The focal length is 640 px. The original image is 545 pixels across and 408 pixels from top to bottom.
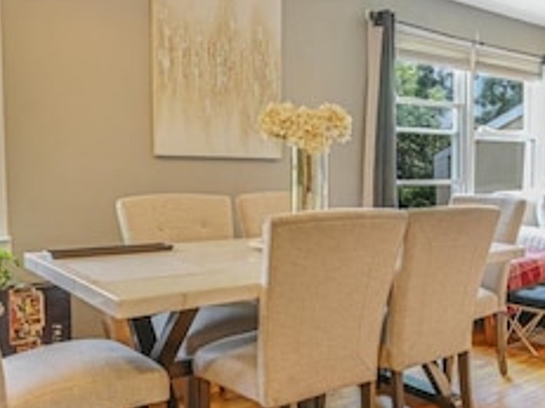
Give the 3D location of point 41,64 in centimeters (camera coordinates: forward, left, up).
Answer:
(328, 100, 64)

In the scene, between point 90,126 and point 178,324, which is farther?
point 90,126

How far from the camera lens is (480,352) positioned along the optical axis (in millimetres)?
3668

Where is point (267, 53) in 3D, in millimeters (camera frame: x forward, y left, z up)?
(3848, -10, 885)

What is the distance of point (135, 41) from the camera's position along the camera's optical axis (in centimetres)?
349

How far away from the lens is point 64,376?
2.07m

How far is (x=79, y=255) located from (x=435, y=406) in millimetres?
1665

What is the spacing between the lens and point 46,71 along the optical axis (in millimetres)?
3294

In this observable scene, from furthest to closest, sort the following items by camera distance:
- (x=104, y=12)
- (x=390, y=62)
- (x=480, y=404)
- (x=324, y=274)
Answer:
1. (x=390, y=62)
2. (x=104, y=12)
3. (x=480, y=404)
4. (x=324, y=274)

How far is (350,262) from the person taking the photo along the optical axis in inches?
79.0

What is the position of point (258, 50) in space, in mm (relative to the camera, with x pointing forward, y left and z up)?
(3820, 43, 889)

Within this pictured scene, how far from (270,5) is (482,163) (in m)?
2.40

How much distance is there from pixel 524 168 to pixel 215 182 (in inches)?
125

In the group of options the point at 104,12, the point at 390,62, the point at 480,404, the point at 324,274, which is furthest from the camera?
the point at 390,62

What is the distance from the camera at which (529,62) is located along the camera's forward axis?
17.4ft

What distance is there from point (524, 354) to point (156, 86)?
254 cm

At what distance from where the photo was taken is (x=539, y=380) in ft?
10.2

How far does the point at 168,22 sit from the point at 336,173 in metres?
1.37

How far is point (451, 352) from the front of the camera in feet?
7.98

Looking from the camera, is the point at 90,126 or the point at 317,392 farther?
the point at 90,126

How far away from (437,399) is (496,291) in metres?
0.60

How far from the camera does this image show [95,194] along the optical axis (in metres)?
3.45

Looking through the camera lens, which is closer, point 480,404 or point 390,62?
point 480,404
